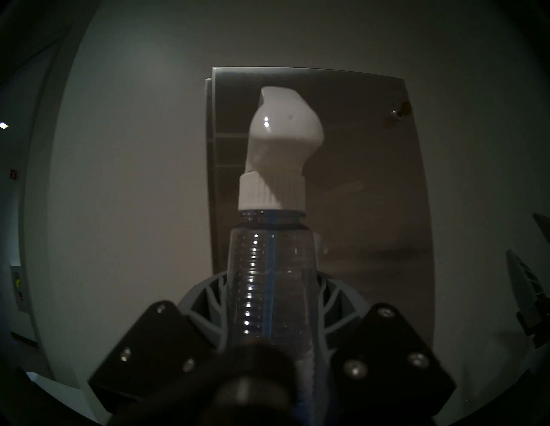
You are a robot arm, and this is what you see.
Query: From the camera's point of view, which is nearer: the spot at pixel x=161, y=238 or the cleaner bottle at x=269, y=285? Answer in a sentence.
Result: Of the spot at pixel x=161, y=238 and the cleaner bottle at x=269, y=285, nearest the camera position is the cleaner bottle at x=269, y=285.
